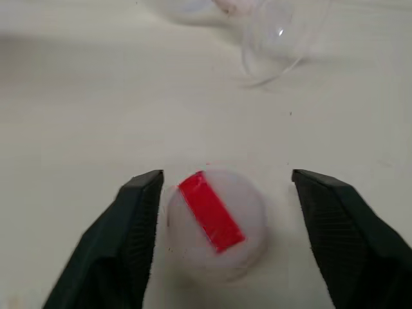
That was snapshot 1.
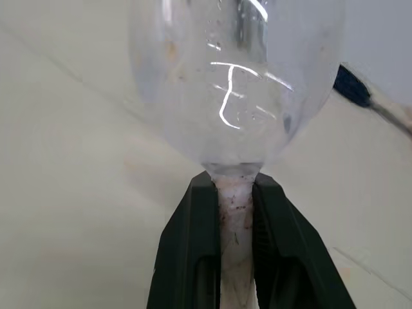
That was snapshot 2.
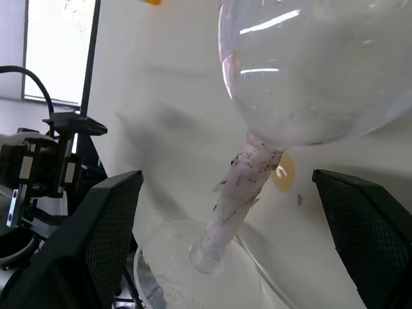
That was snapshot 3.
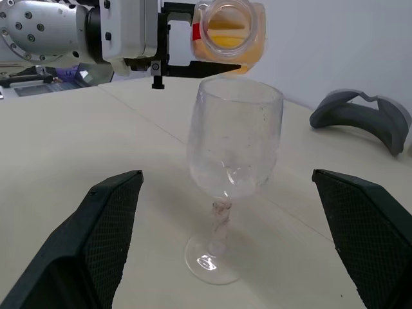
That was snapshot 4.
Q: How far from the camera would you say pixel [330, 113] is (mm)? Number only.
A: 518
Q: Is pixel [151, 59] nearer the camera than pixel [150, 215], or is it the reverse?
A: pixel [151, 59]
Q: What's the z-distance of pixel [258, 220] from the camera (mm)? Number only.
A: 300
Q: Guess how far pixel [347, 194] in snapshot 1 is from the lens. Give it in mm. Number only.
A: 73
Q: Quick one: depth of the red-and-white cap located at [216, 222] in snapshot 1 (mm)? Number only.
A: 88
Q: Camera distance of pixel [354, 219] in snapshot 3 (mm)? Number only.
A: 76
